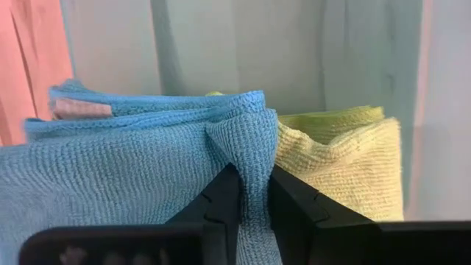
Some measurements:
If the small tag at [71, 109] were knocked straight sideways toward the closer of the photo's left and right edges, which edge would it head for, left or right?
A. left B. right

A

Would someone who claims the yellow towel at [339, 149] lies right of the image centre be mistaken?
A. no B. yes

A

